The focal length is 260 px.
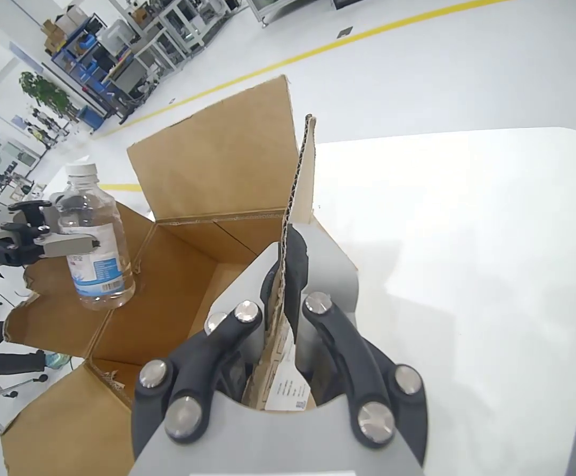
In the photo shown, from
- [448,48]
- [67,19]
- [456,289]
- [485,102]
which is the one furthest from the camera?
[67,19]

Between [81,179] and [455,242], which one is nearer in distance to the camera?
[81,179]

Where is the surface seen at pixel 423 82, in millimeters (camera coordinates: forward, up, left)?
(1352, 833, -721)

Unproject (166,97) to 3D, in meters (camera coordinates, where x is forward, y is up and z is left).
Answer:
(3.781, 2.093, 1.840)

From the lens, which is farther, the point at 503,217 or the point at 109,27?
the point at 109,27

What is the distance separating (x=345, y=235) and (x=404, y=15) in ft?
7.12

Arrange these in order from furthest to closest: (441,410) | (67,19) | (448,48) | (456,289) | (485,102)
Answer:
(67,19) > (448,48) > (485,102) > (456,289) > (441,410)

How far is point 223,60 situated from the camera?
3.26 m

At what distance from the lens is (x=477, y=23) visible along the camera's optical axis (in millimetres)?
1356

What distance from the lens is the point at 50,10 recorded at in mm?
4048

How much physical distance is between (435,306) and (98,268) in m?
0.40

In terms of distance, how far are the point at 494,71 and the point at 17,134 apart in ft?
25.65

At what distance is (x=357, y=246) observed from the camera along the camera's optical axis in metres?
0.39

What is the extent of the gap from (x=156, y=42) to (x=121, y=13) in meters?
0.89

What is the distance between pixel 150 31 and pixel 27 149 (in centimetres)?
379.2

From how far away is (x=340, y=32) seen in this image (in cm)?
205.9

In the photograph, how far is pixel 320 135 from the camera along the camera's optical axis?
157.6cm

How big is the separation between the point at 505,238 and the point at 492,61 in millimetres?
1450

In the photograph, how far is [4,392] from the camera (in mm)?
1798

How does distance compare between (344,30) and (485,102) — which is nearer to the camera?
(485,102)

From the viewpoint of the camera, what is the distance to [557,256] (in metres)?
0.26

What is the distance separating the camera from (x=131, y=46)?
422.9cm

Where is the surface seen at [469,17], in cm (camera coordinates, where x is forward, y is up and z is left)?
(140.8, 128.7, -105.8)
